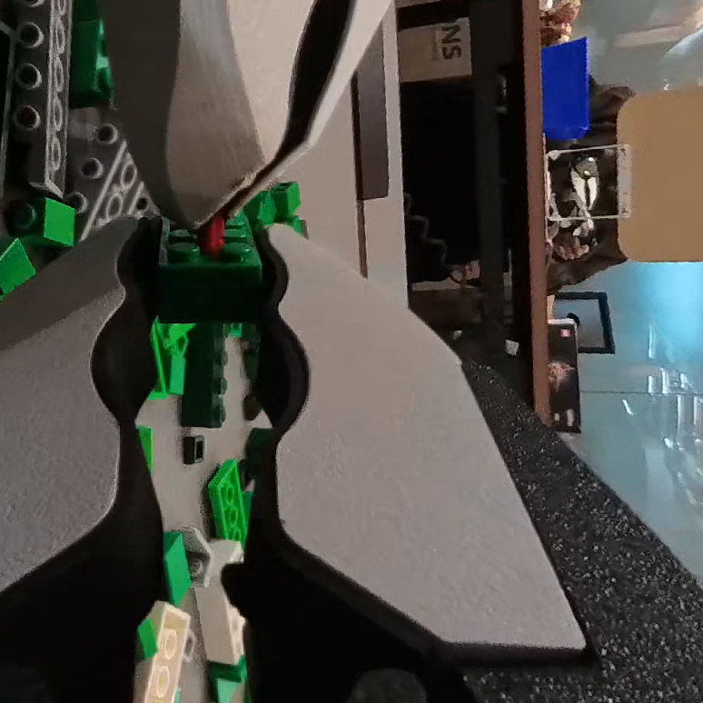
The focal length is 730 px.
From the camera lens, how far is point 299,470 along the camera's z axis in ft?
0.264

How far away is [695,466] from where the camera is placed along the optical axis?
156.84 inches

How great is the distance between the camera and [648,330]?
3.872 m

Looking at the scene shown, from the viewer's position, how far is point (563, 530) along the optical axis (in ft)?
0.264

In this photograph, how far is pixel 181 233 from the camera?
11.6 centimetres

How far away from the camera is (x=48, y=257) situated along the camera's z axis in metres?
0.139

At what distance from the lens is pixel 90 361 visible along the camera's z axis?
0.088 meters
